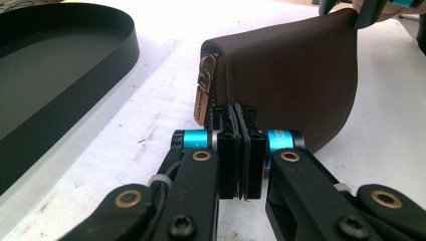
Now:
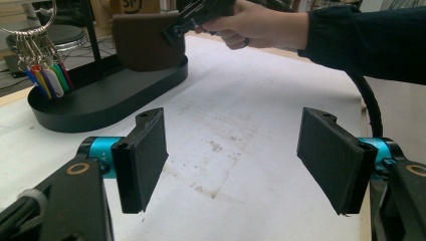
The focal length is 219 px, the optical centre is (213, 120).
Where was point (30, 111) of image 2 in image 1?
out of view
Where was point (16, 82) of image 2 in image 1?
out of view
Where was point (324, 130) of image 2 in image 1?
on the gripper
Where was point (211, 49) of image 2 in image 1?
[170, 0]
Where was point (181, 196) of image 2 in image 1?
out of view
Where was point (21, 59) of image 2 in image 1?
out of view
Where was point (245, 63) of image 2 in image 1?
[232, 18]
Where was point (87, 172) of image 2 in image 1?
on the gripper
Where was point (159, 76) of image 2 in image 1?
[84, 63]
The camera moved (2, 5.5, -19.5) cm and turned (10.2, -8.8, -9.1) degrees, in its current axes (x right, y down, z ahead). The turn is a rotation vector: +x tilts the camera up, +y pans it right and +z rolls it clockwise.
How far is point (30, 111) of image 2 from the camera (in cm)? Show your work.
Same point in image 1: out of view, so can't triangulate
Depth by eye ≈ 33.5 cm
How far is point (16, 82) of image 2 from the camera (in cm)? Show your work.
Same point in image 1: out of view, so can't triangulate
Depth by eye ≈ 164.6 cm
